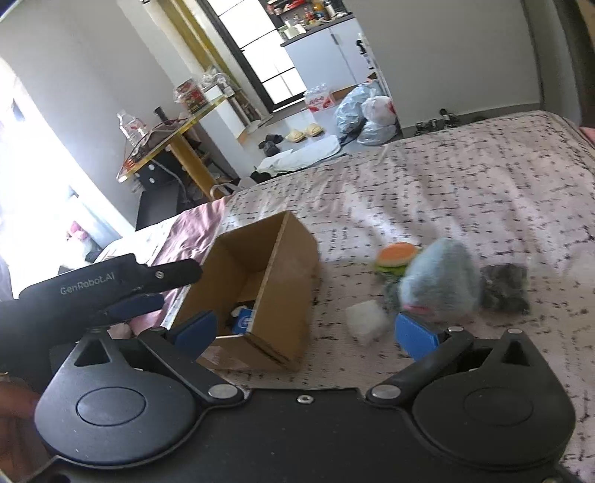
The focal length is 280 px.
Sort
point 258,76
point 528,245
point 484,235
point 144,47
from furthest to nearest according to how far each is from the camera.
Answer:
point 258,76 → point 144,47 → point 484,235 → point 528,245

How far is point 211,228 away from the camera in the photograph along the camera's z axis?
71.3 cm

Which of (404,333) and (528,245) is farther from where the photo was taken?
(528,245)

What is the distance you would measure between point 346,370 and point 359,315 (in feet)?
0.205

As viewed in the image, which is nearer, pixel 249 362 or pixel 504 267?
pixel 504 267

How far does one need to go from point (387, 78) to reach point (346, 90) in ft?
4.229

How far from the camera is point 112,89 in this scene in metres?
1.330

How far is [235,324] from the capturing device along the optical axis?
1.214 feet

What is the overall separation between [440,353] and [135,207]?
1874 millimetres

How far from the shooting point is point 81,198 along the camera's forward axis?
5.576 feet

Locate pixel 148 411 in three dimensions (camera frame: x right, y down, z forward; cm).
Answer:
(-3.3, 3.5, 4.3)

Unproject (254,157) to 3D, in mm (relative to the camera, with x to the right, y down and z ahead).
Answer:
(-444, -751, 2280)

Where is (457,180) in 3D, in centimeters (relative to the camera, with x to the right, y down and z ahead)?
(25.3, -10.8, 40.4)

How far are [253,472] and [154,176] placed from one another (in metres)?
1.625

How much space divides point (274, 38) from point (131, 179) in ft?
7.265

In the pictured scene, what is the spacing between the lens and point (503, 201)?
1.078 ft

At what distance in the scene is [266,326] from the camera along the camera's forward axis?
260mm

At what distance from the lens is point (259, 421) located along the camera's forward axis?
0.155 ft

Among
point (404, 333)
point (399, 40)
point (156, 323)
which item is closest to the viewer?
point (404, 333)

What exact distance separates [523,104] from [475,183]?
1.332 metres

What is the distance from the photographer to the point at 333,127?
1937 mm

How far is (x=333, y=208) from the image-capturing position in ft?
1.684
